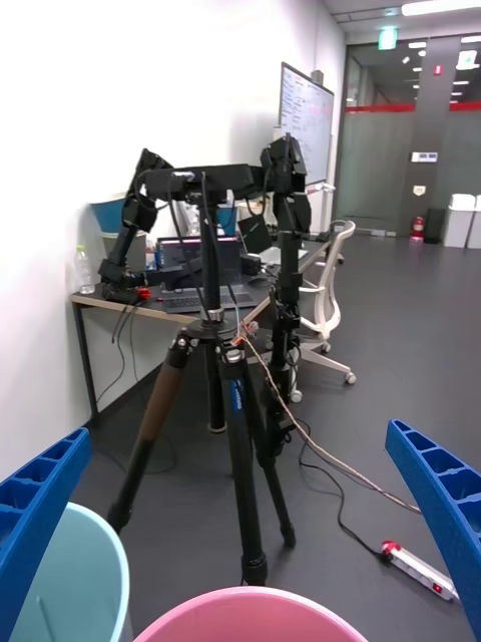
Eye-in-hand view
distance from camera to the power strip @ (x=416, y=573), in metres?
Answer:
The depth is 1.244 m.
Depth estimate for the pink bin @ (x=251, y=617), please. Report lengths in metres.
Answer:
I'd estimate 0.231 m.
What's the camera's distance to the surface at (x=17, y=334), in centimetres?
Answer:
The depth is 150.3 cm.
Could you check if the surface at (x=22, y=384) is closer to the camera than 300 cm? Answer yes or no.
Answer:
Yes.
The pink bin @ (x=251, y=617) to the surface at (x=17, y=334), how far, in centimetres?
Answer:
Close to 153.8 cm.
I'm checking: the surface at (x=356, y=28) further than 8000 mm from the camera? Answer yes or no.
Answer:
No.
